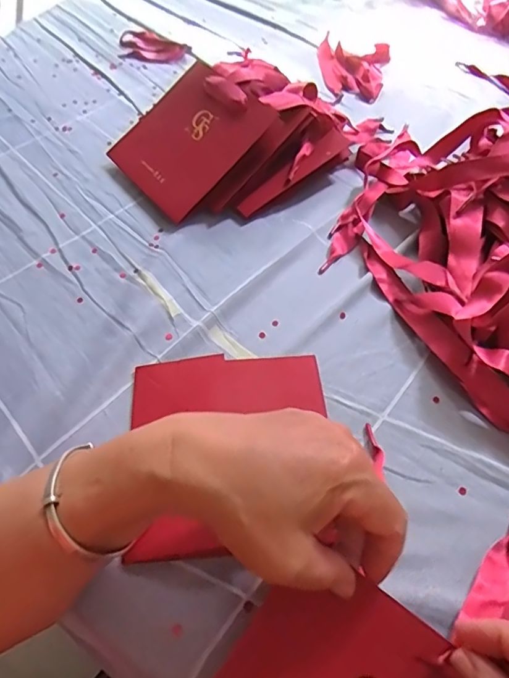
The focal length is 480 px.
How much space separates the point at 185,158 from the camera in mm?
487

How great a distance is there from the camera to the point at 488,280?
1.195 feet

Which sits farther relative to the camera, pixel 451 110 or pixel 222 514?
pixel 451 110

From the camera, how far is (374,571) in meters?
0.246

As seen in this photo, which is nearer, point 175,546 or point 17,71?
point 175,546

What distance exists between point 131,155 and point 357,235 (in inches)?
10.08

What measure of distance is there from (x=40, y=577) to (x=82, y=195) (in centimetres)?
38.7

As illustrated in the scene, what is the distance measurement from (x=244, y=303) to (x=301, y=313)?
0.049 meters

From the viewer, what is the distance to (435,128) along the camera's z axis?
616 millimetres

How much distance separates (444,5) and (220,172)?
69.9 centimetres

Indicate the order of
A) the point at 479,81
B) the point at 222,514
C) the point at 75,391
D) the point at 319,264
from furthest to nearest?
the point at 479,81
the point at 319,264
the point at 75,391
the point at 222,514

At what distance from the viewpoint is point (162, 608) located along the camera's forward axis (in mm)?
276

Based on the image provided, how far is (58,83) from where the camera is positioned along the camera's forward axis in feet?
2.183

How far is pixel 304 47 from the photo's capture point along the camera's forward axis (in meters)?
0.759

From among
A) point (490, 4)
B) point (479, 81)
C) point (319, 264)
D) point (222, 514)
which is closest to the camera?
point (222, 514)

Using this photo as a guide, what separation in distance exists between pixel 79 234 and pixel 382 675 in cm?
42.1

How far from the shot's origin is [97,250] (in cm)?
45.2

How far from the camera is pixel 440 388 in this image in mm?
373

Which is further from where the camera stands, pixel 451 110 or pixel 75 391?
pixel 451 110

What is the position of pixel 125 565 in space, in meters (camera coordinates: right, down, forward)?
(-0.076, 0.134, 0.285)

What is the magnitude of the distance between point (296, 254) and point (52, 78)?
488 mm

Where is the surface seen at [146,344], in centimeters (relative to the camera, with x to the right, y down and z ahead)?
(-8.6, 0.4, 38.2)

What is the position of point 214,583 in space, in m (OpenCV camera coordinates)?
(-0.024, 0.143, 0.282)
